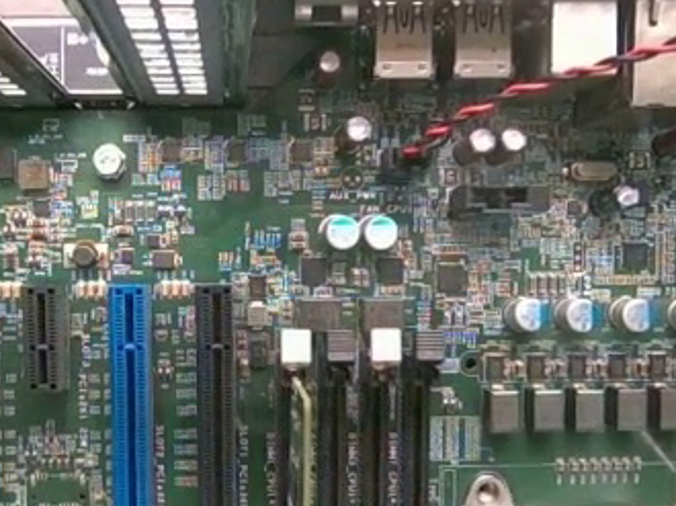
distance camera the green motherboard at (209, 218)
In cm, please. ~19.8 centimetres
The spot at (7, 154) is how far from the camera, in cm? ~19.1 centimetres
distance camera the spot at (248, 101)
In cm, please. ~19.9 centimetres
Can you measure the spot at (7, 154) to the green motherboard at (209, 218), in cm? ~5.2 centimetres
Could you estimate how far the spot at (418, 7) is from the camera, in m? ~0.186 metres
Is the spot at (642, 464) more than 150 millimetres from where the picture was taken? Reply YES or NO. YES
